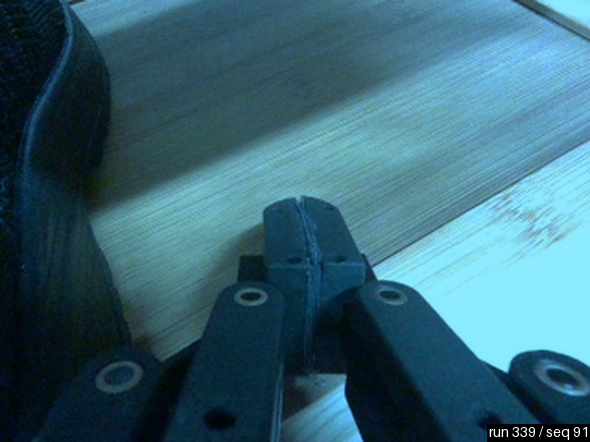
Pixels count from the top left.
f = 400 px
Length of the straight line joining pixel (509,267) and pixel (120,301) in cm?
10.8
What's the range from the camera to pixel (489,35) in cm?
17.1
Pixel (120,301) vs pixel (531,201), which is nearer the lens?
pixel (120,301)
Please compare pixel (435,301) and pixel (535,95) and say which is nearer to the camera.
pixel (435,301)
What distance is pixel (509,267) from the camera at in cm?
11.6
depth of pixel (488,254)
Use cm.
11.8
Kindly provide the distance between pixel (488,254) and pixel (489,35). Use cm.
10.4
